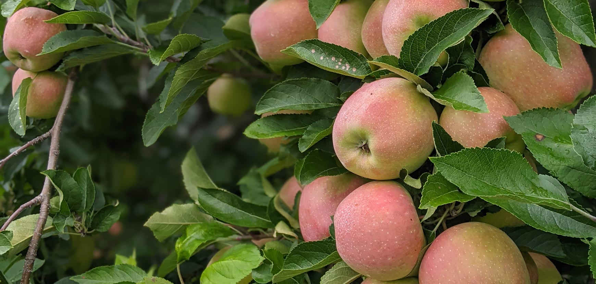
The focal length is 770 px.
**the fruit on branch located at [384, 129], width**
7 centimetres

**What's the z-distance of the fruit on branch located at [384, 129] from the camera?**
55 centimetres

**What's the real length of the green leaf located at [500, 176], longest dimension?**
10 centimetres

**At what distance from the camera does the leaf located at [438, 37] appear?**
55 centimetres

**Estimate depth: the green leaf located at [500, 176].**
52 centimetres

